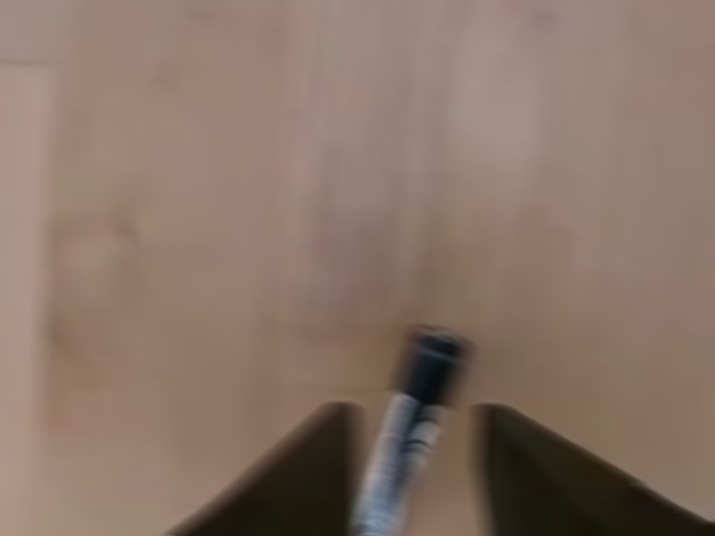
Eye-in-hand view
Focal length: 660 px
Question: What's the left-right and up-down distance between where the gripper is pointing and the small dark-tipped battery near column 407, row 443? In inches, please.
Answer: To aim the arm at the small dark-tipped battery near column 407, row 443, jog it 0.1 in to the left and 0.2 in down.

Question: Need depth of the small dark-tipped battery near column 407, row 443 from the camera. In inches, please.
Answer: The camera is separated from the small dark-tipped battery near column 407, row 443 by 4.6 in.

